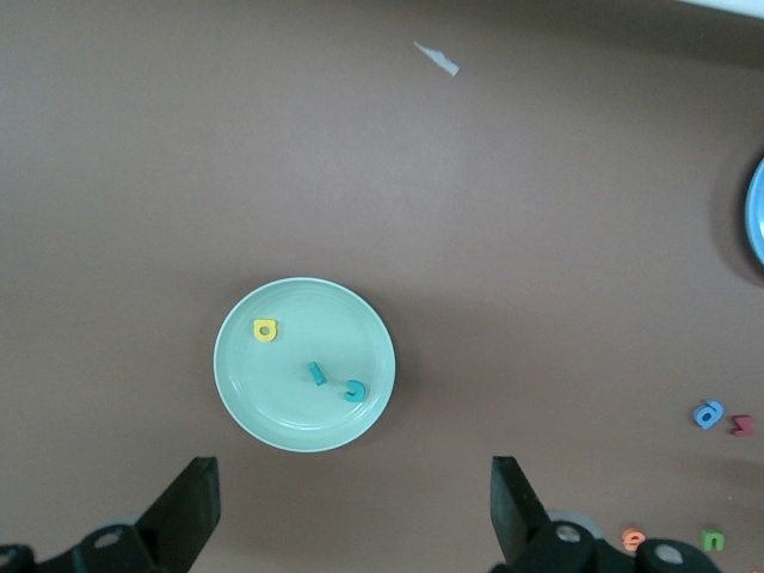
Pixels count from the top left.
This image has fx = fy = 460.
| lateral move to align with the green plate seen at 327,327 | left: 0.055 m |
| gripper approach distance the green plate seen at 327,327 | 0.353 m |
